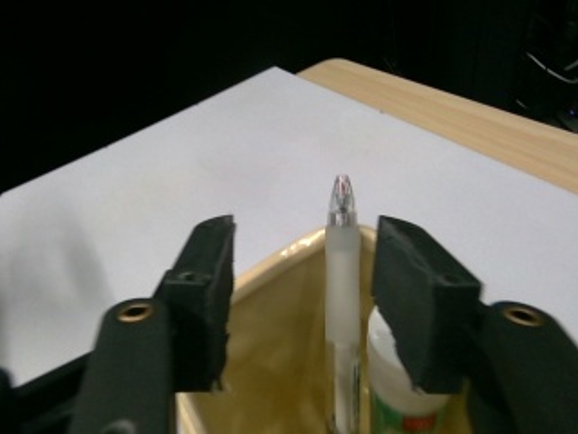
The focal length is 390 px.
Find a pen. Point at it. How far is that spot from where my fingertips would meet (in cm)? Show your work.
Where the fingertips would meet: at (295, 240), depth: about 11.2 cm
Pen: at (340, 234), depth: about 12.3 cm
Forward = object depth - fingertip depth = 12.3 - 11.2 = 1.1 cm
Right of the fingertips: about 1.5 cm
Down from the fingertips: about -0.1 cm
Straight-line distance = sqrt(forward^2 + right^2 + down^2) = sqrt(1.1^2 + 1.5^2 + (-0.1)^2) = 1.9 cm
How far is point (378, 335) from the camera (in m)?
0.102
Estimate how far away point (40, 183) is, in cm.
44.7
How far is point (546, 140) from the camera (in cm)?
34.4
